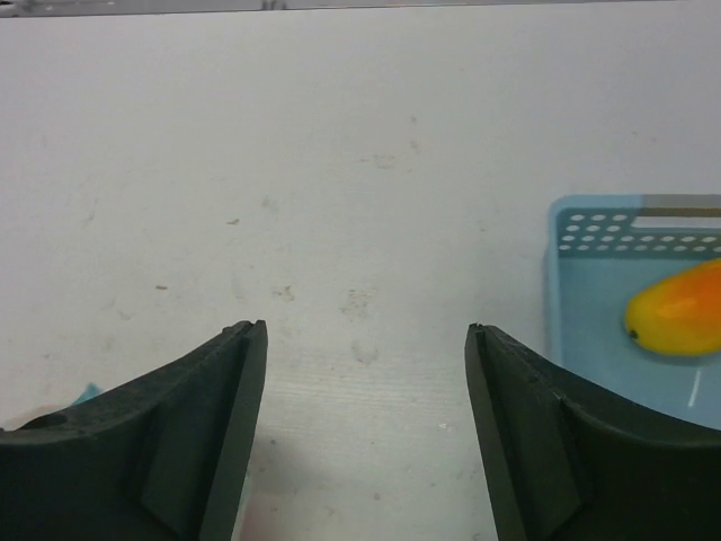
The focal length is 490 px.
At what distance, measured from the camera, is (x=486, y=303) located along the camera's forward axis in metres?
0.413

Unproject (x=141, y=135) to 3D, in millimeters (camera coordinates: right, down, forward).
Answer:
(-243, -149, 546)

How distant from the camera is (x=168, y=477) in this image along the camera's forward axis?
0.260 ft

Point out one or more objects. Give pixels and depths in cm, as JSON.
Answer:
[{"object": "mango", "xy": [718, 304], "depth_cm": 32.8}, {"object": "basket", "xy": [688, 206], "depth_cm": 32.8}]

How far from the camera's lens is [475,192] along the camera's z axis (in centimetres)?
45.3

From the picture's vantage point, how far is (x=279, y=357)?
0.427 m

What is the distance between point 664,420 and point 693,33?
0.560 m

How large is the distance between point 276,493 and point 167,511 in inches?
13.31

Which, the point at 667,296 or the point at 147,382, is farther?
the point at 667,296

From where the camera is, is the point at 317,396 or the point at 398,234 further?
the point at 398,234

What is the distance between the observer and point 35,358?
0.467 meters

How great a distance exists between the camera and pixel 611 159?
442 millimetres

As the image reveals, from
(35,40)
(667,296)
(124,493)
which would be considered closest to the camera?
(124,493)

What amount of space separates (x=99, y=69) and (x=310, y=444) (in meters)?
0.514

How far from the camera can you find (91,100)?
57.8cm

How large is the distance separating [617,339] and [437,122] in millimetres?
263

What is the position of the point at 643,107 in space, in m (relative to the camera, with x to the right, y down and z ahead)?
(0.271, -0.156, 0.456)

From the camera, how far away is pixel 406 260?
440 mm
